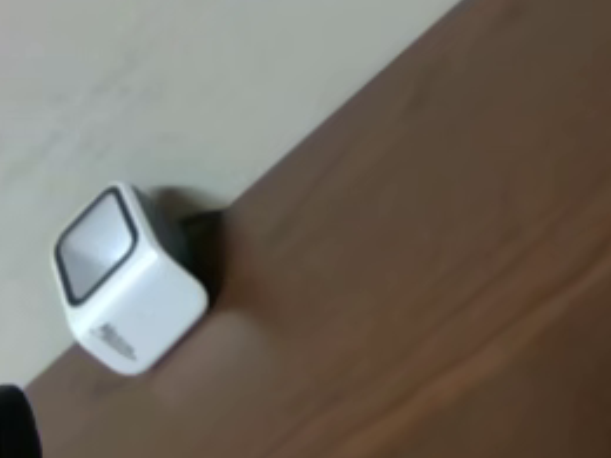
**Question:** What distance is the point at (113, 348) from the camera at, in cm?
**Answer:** About 54.9cm from the camera.

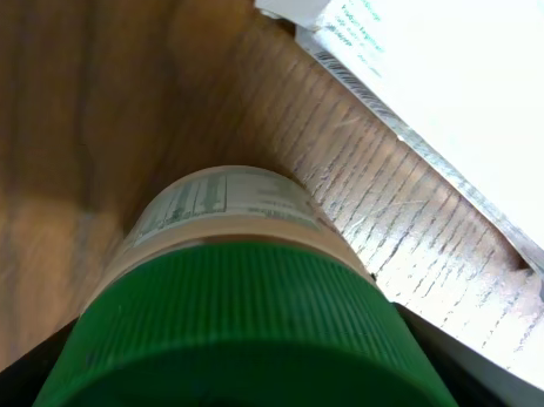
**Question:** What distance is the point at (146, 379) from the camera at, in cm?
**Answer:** About 4.7cm from the camera.

